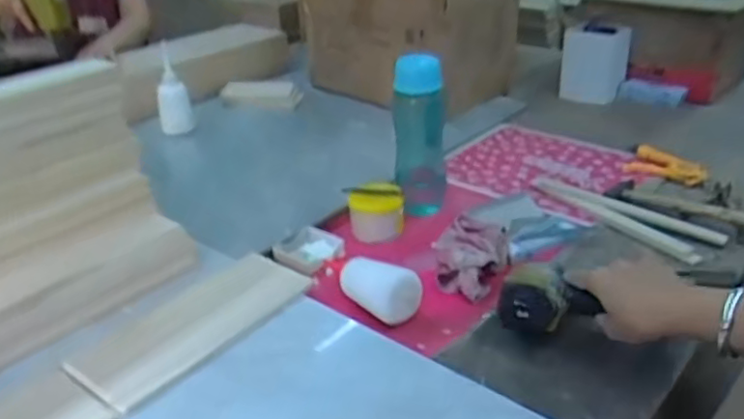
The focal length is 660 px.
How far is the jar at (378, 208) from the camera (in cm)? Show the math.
Edges: (375, 181), (375, 243)
Real span ≈ 9.0 cm
Span in pixels = 243 - 181 = 62 px
Distance = focal length · real span / span in pixels = 660 · 9.0 / 62 = 95.8 cm
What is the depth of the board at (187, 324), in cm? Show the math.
Edges: (88, 390), (292, 270)
Real span ≈ 27.4 cm
Span in pixels = √((292 - 88)² + (390 - 270)²) = 237 px
Distance = focal length · real span / span in pixels = 660 · 27.4 / 237 = 76.3 cm
